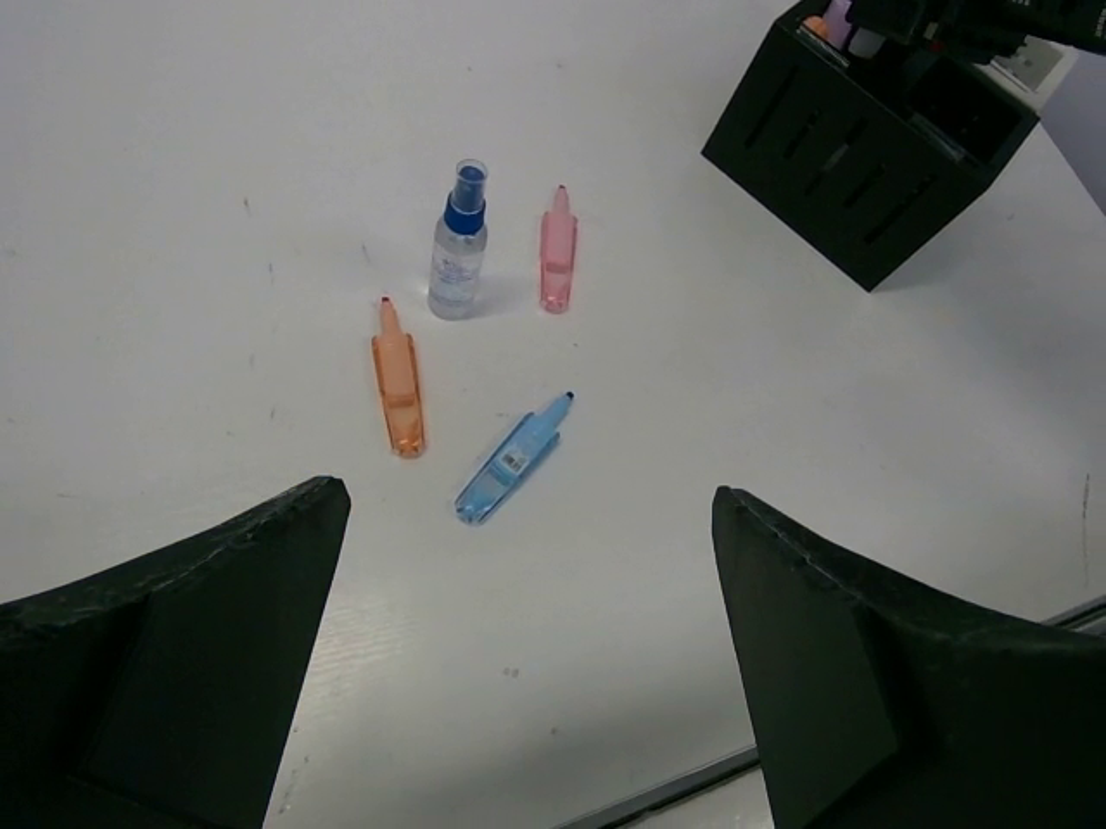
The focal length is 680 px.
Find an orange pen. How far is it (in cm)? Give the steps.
Position in the image: (393, 346)
Opposite edges: (376, 380), (417, 374)
Size in pixels = sqrt((417 - 376)^2 + (380 - 374)^2) = 41 px
Physical size: about 2.6 cm
Depth = focal length * physical size / size in pixels = 680 * 2.6 / 41 = 43.1 cm
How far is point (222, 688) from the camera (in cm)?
9.7
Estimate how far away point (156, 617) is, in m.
0.081
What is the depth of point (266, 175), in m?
0.481
